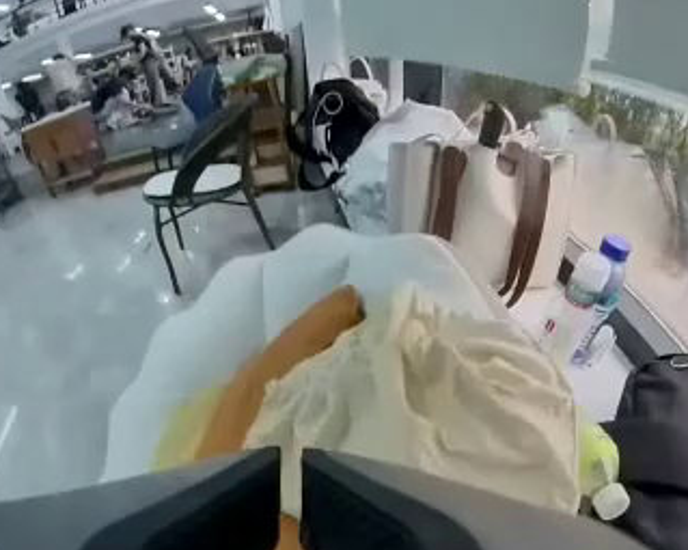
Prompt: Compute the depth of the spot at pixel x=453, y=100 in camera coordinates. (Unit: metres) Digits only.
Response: 1.168

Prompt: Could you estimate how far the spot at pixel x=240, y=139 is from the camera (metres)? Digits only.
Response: 1.039

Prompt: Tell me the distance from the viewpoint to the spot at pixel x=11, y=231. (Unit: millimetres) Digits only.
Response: 1951

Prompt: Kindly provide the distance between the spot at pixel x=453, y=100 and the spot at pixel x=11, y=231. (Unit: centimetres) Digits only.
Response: 334.0

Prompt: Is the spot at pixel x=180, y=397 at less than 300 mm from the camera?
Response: no

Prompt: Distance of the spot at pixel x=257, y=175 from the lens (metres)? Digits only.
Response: 2.009

